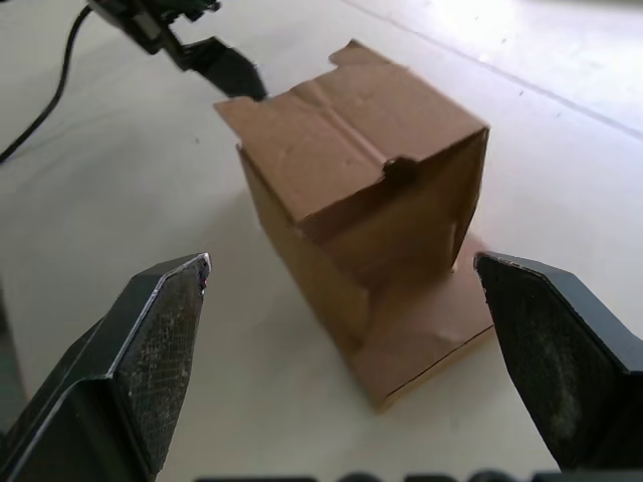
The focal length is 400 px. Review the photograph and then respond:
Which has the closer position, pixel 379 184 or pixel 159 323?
pixel 159 323

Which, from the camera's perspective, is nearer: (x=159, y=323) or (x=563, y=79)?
(x=159, y=323)

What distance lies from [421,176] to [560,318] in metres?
0.122

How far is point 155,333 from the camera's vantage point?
69 millimetres

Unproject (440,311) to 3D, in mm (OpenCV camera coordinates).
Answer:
(59, 37, 195)

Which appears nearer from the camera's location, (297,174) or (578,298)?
(578,298)

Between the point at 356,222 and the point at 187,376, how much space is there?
108mm

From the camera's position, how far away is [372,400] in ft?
0.576

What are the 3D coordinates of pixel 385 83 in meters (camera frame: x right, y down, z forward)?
(0.034, -0.081, 0.208)

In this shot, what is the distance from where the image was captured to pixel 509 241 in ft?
0.695

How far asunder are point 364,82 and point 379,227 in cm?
8.3

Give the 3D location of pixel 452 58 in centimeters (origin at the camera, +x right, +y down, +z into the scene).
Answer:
(10.9, -14.8, 32.5)

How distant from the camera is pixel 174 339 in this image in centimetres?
7.7

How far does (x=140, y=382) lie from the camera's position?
6.3 cm

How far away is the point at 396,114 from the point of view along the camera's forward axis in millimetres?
191

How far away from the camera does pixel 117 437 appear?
0.061 metres

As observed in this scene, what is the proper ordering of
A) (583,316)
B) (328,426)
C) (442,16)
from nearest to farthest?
(583,316) < (328,426) < (442,16)

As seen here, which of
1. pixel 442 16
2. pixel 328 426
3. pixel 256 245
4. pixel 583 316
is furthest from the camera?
pixel 442 16

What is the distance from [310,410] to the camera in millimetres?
177

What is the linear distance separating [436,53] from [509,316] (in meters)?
0.308

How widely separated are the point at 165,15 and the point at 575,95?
27.8 cm

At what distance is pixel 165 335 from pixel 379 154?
130mm

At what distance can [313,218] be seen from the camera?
161 mm
